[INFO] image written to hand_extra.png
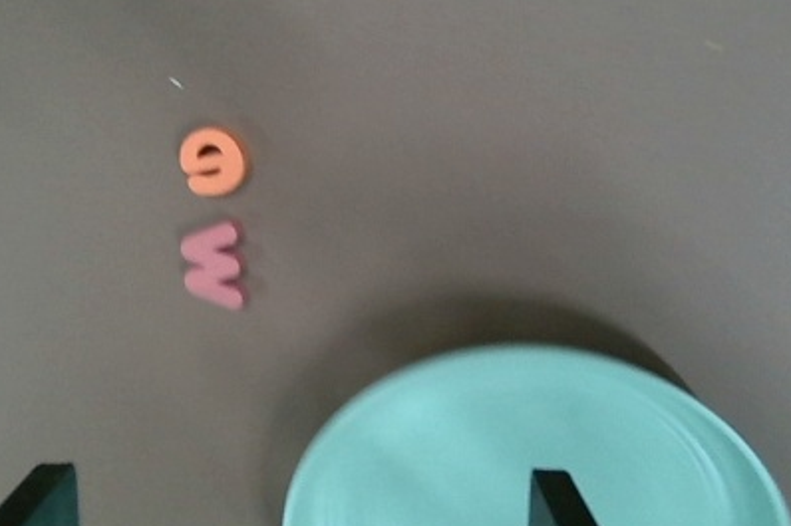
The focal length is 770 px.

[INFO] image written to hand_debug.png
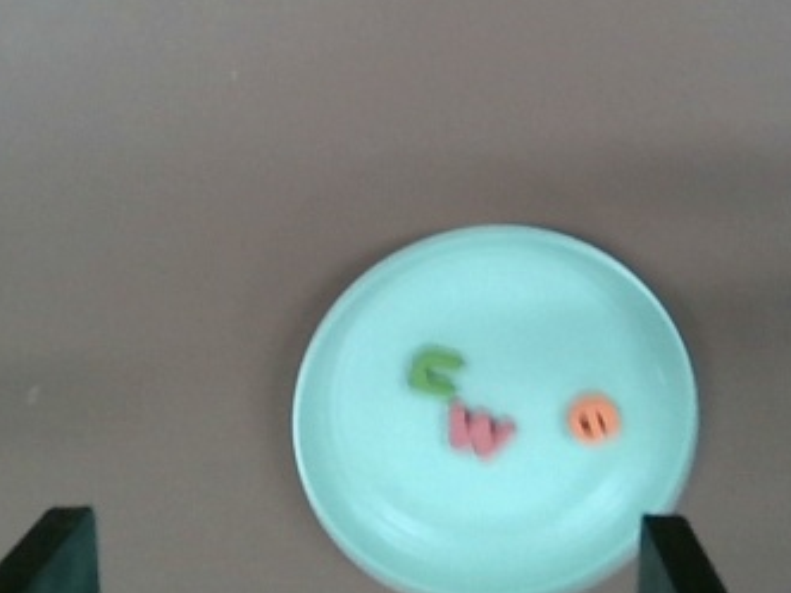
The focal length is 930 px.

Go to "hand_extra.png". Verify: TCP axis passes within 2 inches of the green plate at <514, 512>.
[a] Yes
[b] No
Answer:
b
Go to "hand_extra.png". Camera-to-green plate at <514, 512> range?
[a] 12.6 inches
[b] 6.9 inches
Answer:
a
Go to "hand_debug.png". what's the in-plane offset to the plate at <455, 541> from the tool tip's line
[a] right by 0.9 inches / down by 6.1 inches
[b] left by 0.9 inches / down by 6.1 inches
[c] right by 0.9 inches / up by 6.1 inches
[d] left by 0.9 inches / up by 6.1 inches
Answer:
a
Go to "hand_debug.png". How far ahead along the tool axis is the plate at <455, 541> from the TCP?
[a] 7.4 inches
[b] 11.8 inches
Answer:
b
